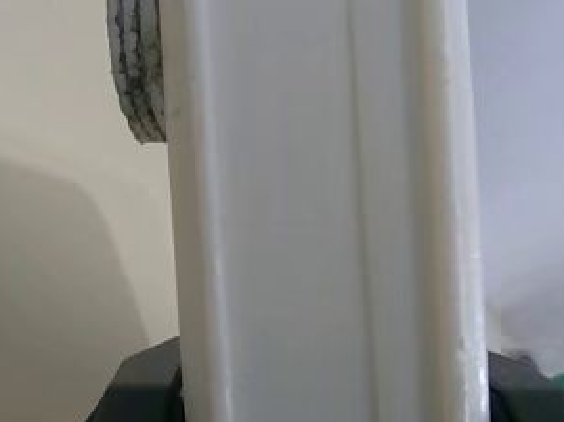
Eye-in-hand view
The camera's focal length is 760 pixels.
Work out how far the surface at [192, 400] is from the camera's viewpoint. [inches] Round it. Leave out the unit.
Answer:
3
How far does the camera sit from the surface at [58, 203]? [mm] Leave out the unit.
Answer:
272
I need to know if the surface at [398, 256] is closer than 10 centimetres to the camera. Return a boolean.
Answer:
True
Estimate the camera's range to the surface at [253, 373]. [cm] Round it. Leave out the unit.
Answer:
7
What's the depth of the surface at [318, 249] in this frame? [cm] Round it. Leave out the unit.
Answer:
7
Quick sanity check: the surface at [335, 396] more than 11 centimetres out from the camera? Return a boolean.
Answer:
False
